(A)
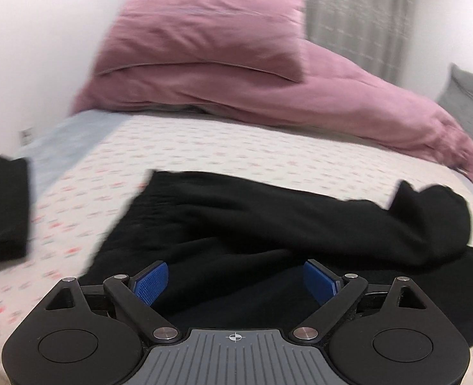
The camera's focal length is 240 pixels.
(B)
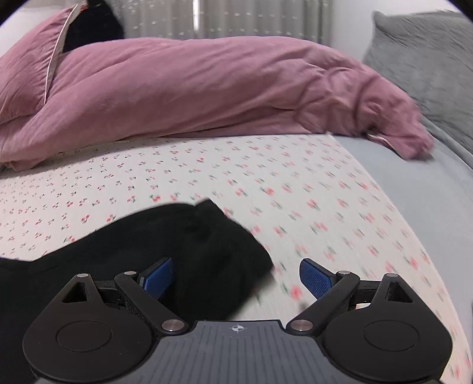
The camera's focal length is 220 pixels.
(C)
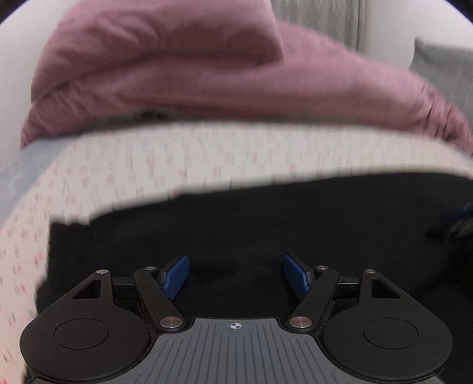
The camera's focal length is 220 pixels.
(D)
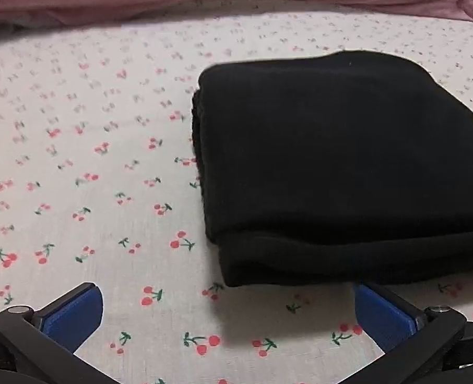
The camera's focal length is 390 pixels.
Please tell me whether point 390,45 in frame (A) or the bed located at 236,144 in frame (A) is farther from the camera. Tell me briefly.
Farther: point 390,45 in frame (A)

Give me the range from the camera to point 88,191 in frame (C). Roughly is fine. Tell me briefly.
257 millimetres.

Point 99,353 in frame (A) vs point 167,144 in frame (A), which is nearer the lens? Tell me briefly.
Looks like point 99,353 in frame (A).

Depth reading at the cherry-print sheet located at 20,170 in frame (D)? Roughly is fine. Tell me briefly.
About 293 millimetres.

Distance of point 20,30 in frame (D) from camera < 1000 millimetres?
Yep.

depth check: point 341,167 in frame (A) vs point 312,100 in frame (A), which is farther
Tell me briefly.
It would be point 312,100 in frame (A).

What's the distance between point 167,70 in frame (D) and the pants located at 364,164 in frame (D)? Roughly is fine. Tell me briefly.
293 millimetres

